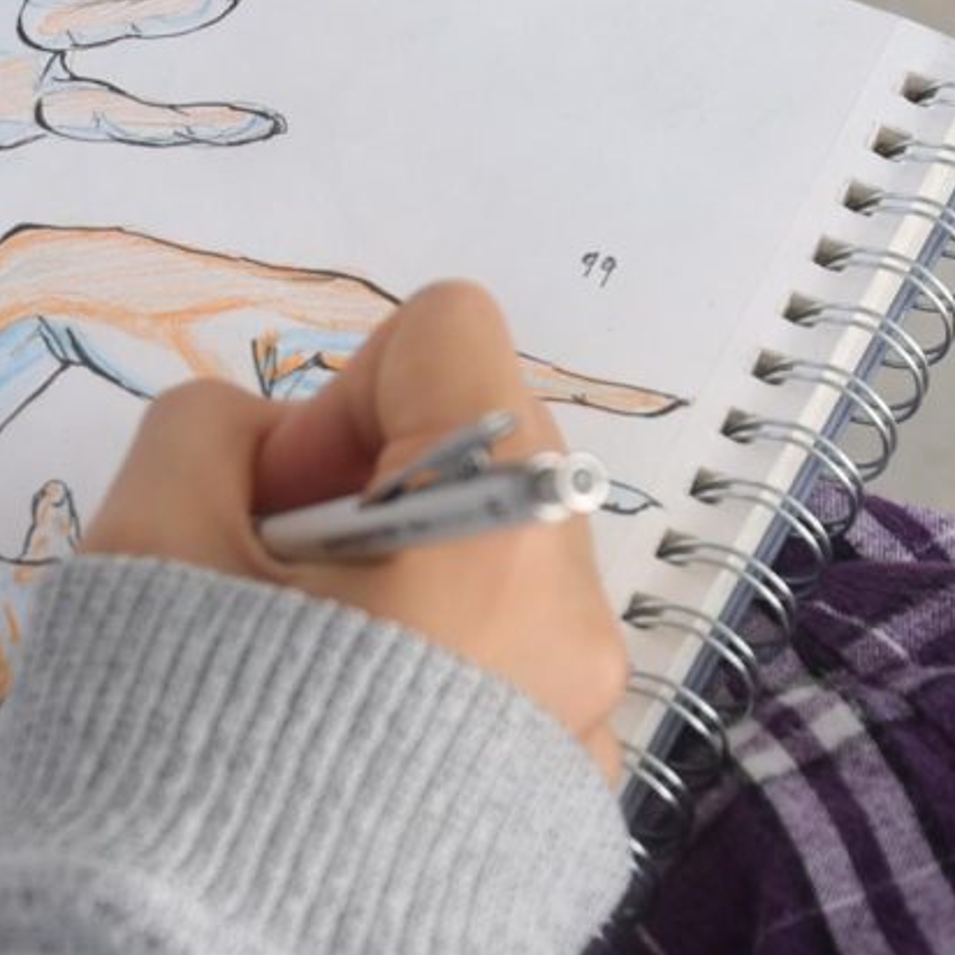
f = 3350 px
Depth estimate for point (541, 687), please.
The camera is 59 centimetres from point (541, 687).

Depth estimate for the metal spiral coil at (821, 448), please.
The camera is 64 centimetres from the metal spiral coil at (821, 448).

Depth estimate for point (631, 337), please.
The camera is 65 centimetres from point (631, 337).

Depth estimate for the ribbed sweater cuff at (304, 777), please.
The camera is 57 centimetres from the ribbed sweater cuff at (304, 777).

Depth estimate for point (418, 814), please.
The camera is 57 centimetres from point (418, 814).

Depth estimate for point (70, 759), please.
The camera is 57 centimetres from point (70, 759).

